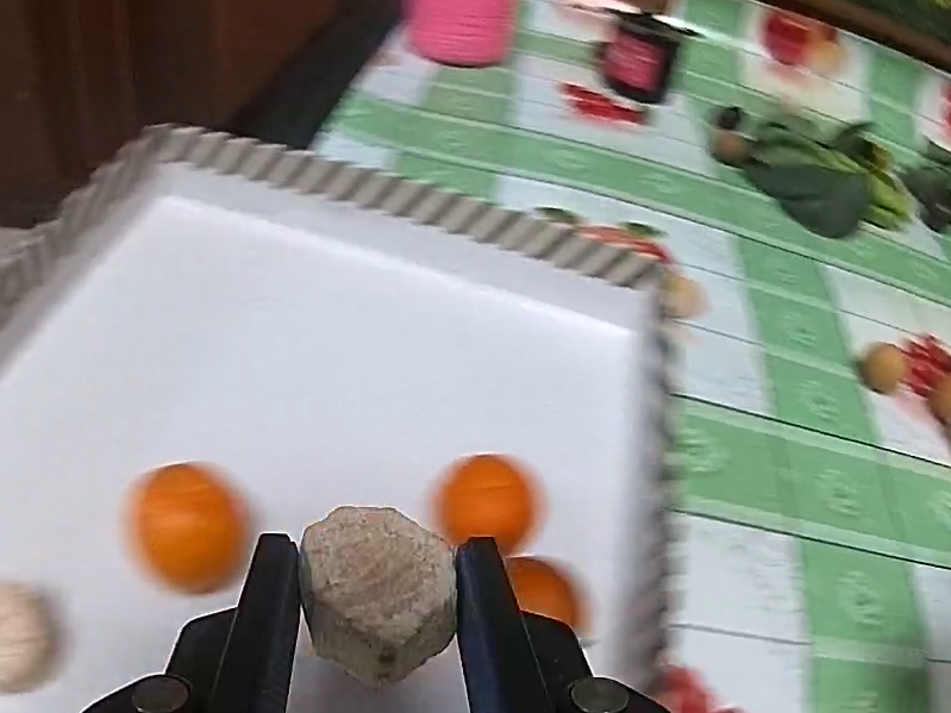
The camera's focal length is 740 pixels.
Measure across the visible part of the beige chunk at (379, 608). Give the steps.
Physical span ≈ 2.9 cm
Edges: (375, 508), (383, 683)
Span in pixels = √((383 − 375)² + (683 − 508)²) = 175 px
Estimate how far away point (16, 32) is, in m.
1.179
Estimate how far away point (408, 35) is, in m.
0.500
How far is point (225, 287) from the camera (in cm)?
28.3
